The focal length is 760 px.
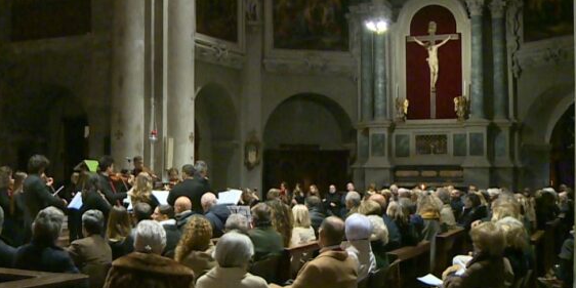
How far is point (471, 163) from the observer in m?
22.0

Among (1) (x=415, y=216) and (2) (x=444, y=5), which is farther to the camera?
(2) (x=444, y=5)

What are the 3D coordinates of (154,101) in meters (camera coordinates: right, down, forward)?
(-2.69, -0.85, 15.31)

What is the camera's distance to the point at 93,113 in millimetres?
17286

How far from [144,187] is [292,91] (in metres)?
15.0

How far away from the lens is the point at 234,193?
9227mm

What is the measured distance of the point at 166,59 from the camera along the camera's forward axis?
15.4 meters

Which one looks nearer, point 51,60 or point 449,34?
point 51,60

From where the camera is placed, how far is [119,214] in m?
6.28

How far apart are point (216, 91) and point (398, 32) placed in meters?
5.92

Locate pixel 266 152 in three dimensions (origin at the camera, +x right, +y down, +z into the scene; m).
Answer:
(-0.66, 0.26, 23.82)

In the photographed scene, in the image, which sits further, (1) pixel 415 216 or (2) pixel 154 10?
(2) pixel 154 10

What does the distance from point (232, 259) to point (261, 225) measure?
2.28 m

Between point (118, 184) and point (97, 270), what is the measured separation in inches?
218

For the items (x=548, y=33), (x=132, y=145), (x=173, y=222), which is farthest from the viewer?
(x=548, y=33)

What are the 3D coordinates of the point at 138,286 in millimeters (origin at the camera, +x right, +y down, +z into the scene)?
(-879, 840, 4459)

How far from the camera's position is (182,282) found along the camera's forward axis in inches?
178

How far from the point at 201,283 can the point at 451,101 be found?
64.6ft

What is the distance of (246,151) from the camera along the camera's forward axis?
22.4m

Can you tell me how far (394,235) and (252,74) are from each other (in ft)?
48.6

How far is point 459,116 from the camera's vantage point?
22.5m

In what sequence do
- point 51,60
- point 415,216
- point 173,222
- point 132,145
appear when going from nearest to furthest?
1. point 173,222
2. point 415,216
3. point 132,145
4. point 51,60

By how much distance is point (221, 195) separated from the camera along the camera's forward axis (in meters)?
9.28
